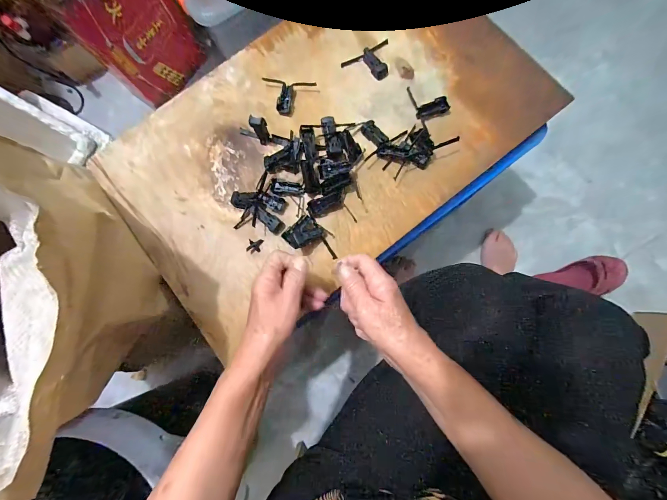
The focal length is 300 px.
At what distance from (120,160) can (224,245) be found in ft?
0.701

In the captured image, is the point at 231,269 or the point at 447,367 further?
the point at 231,269

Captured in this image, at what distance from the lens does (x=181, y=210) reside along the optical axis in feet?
1.464

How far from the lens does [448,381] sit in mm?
258

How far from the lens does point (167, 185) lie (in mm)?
454

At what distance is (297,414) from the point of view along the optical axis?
2.229 ft

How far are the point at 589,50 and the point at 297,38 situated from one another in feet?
2.988

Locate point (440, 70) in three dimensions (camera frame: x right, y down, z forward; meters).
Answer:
(0.166, -0.277, 0.459)

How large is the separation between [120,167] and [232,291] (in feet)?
0.859

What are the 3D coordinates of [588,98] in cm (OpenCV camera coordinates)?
(75.0, -44.4, 87.2)

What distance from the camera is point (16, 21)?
634mm

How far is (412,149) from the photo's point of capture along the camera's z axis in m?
0.424

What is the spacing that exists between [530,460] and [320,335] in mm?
512

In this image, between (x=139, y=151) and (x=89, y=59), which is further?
(x=89, y=59)

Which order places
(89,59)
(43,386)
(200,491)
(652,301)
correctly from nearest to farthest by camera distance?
1. (43,386)
2. (200,491)
3. (652,301)
4. (89,59)

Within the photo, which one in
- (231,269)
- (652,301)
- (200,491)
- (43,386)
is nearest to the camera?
(43,386)

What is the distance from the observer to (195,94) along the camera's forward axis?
18.47 inches

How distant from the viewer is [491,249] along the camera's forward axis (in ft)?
2.326

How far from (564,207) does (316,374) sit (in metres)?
0.728

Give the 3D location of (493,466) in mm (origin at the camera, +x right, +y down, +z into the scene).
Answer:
(139, 188, 258)

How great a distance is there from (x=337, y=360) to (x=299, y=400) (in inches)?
4.92

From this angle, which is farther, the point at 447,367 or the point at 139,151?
the point at 139,151

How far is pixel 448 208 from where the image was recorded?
0.445m
